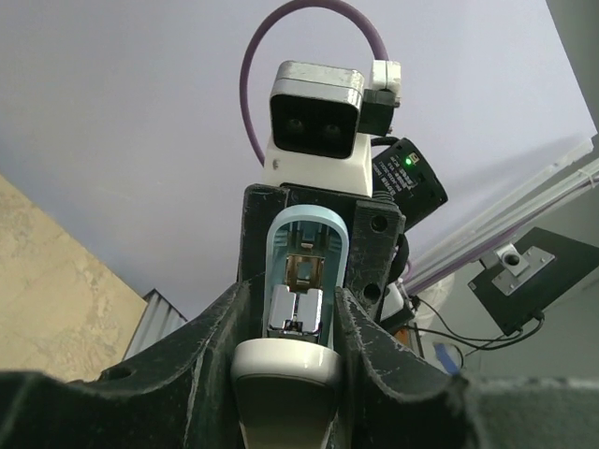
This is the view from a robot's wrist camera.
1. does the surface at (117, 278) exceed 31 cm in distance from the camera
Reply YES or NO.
YES.
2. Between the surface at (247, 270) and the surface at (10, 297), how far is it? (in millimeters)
531 mm.
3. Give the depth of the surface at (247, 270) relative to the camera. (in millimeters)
192 mm.
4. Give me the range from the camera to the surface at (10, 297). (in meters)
0.561 m.
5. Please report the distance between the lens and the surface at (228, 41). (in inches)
24.9 in.
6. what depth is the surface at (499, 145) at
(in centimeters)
79.0 cm.
